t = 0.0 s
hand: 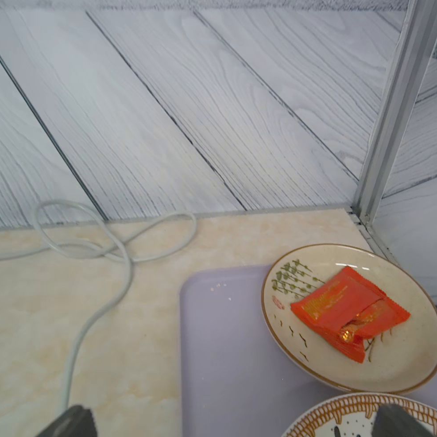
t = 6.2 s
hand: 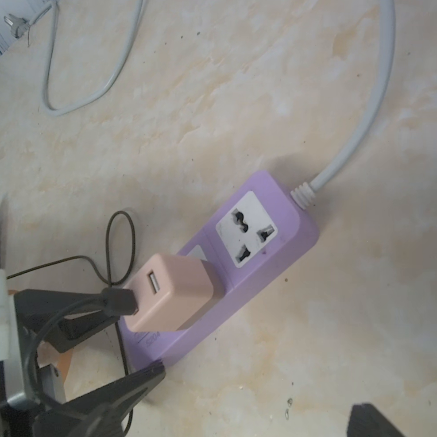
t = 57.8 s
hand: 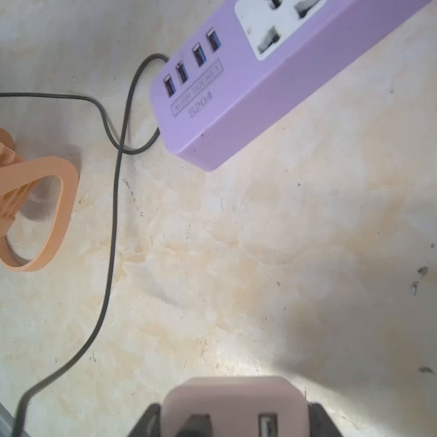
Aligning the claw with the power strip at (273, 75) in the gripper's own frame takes 1 in to the right and 3 in up.
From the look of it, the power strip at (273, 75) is 5 in from the camera.
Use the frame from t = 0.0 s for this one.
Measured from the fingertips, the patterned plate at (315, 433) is 6 in away.
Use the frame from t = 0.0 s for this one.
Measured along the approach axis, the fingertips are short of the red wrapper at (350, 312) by 7 in.
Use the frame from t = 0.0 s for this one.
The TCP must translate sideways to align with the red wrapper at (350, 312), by 4 in to the right.
